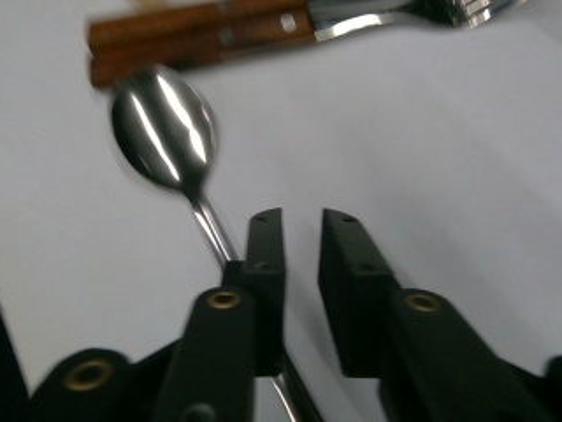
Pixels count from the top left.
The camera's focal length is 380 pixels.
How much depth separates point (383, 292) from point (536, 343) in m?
0.043m
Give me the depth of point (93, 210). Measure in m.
0.142m
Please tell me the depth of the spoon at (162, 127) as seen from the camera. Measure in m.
0.143m
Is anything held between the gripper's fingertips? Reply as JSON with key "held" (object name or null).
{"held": null}
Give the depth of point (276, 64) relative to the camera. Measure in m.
0.164m
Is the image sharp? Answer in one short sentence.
No, the image is somewhat blurry.
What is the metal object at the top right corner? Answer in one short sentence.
It is the pronged head of a fork.
